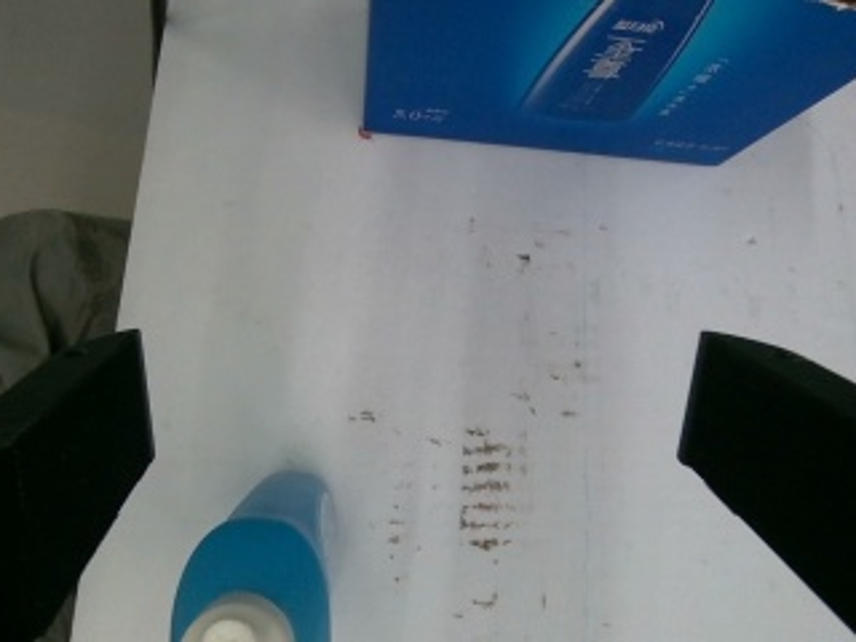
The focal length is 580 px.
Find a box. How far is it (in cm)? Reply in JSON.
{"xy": [643, 78], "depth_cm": 30.6}
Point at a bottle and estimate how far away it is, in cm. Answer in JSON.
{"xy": [234, 613], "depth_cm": 16.0}
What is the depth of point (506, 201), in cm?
38.9
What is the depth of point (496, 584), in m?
0.347
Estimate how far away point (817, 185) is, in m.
0.394
